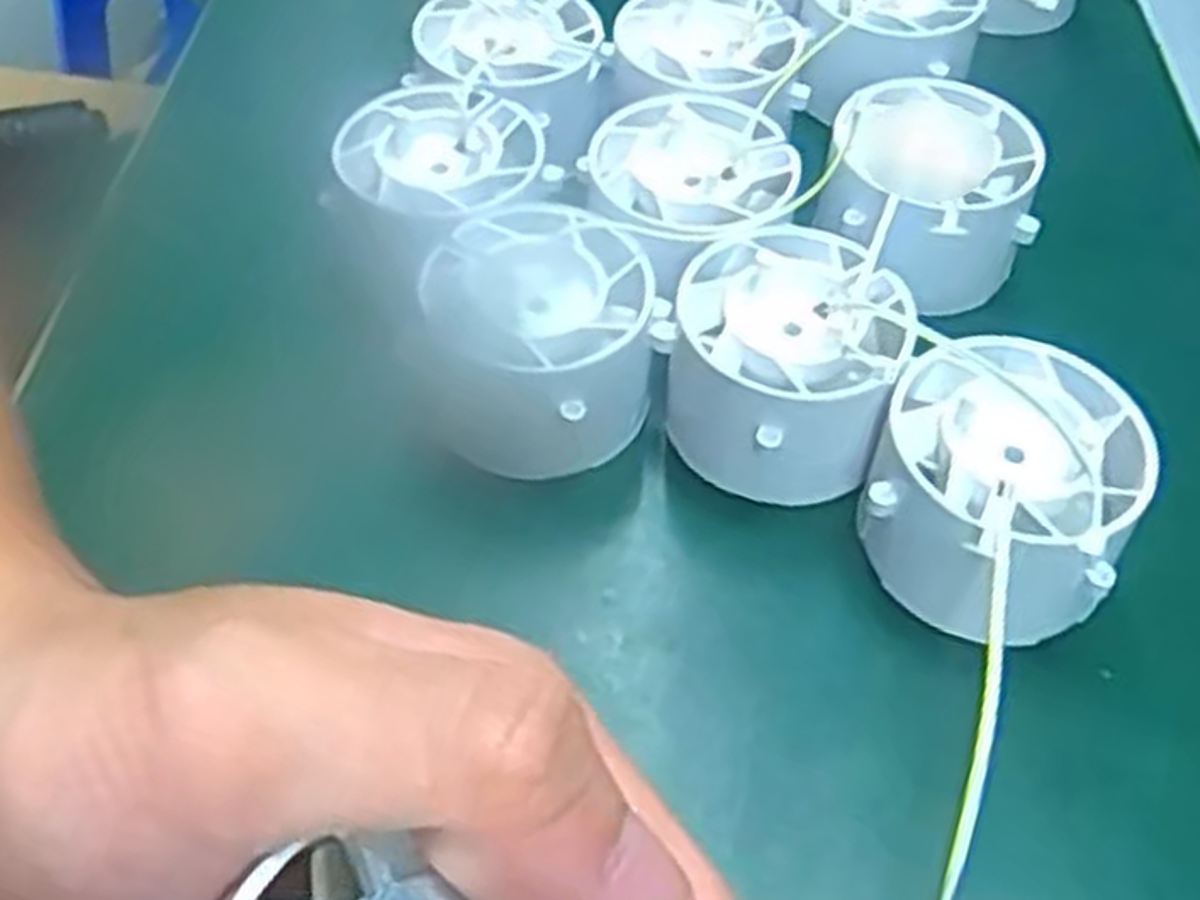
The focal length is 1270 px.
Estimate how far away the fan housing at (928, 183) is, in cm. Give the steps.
Opposite edges: (928, 78), (928, 317)
True span: about 5.9 cm
Apparent span = 317 - 78 = 239 px
Depth = focal length * true span / apparent span = 1270 * 5.9 / 239 = 31.4 cm
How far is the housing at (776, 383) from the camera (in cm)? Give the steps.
Opposite edges: (790, 223), (790, 509)
True span: about 6.1 cm
Apparent span = 509 - 223 = 286 px
Depth = focal length * true span / apparent span = 1270 * 6.1 / 286 = 27.1 cm
